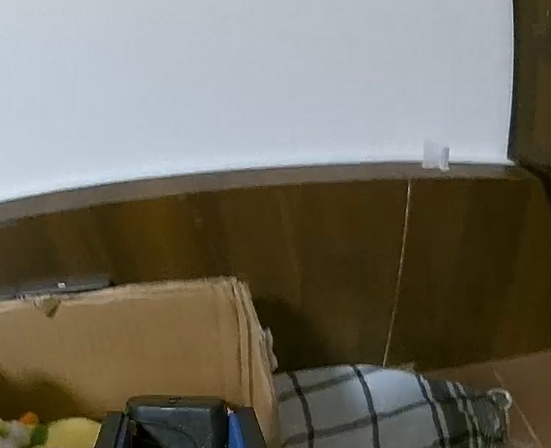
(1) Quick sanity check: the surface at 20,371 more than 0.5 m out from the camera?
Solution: No.
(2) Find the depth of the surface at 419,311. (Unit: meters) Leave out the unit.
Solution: 0.415
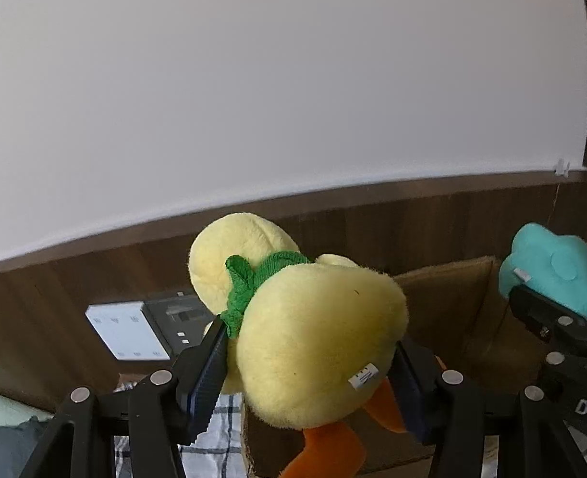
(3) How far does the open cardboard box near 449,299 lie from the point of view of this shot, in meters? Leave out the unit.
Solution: 0.263
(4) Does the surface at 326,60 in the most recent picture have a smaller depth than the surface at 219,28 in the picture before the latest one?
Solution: Yes.
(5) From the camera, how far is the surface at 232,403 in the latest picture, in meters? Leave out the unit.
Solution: 0.304
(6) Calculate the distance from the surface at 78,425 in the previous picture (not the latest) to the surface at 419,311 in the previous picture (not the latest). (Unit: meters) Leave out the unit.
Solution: 0.316
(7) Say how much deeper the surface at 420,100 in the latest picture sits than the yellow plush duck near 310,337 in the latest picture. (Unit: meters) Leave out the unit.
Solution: 0.173
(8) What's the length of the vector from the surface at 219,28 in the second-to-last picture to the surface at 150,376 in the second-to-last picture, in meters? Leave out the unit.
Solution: 0.276
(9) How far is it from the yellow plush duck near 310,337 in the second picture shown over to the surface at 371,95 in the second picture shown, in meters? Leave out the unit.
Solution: 0.250
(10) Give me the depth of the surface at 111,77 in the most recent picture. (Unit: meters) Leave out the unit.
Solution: 0.225
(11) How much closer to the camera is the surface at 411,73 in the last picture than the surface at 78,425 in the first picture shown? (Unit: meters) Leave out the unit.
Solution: 0.042
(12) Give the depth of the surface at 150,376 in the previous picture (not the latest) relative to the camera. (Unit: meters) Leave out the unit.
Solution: 0.325
